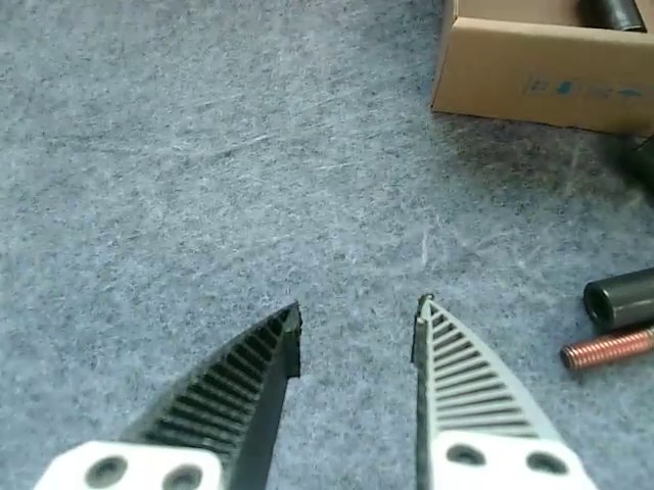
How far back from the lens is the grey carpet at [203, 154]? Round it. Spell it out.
twenty-one centimetres
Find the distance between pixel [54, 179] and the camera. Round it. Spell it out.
twenty-one centimetres
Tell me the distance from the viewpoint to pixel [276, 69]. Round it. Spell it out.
twenty-two centimetres
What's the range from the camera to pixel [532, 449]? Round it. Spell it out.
eight centimetres
